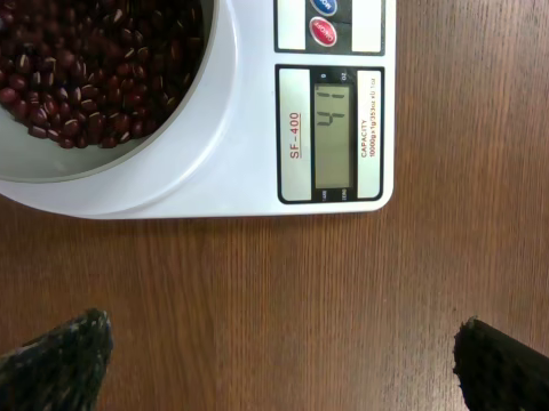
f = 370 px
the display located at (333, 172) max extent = 2.0 inches
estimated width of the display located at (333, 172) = 0.7 inches
